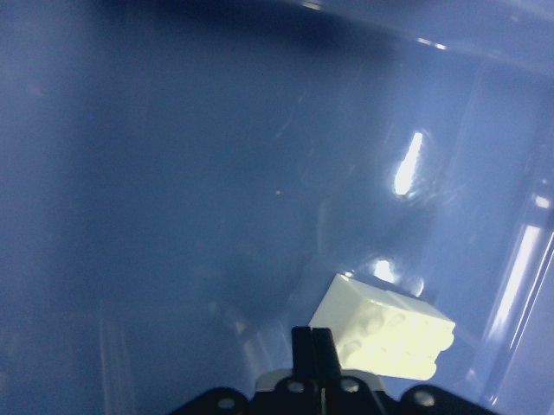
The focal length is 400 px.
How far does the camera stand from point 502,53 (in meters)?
0.160

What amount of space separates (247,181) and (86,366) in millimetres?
80

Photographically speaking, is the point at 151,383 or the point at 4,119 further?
the point at 151,383

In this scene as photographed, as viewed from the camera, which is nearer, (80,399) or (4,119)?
(4,119)

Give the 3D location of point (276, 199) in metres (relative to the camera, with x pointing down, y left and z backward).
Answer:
(-0.003, 0.001, -0.142)

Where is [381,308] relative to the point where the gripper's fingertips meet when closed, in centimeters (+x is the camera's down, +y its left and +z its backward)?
(-1.8, -2.8, 0.0)

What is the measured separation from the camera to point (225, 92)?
4.77 inches

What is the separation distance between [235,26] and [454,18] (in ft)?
0.241

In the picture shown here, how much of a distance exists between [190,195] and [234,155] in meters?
0.019

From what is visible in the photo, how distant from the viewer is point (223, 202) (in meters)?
0.133

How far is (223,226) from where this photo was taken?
0.447 ft

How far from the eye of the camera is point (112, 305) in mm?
128

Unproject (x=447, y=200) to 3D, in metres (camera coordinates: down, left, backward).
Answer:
(-0.004, -0.076, -0.182)

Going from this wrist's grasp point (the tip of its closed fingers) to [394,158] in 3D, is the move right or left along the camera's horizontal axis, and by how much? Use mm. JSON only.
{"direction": "right", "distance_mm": 33}

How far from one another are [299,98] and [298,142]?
15mm

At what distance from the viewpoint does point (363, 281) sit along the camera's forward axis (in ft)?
0.576

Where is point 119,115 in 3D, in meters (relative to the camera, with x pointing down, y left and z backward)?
(-0.026, 0.044, -0.110)

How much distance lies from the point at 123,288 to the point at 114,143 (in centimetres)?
4.7

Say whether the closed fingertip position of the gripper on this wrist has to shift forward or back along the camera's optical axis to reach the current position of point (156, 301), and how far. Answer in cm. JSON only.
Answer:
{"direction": "back", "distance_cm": 2.6}

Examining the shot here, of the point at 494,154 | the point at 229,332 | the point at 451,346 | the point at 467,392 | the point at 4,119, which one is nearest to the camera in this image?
the point at 4,119

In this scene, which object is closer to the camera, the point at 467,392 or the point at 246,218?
the point at 246,218

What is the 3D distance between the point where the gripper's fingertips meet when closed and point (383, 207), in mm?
66

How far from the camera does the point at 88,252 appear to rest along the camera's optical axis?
11.9 cm

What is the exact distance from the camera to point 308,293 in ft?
0.537

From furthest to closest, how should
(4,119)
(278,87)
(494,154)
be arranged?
(494,154) → (278,87) → (4,119)

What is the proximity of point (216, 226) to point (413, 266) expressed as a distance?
101 mm

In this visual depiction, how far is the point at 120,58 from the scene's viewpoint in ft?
0.347
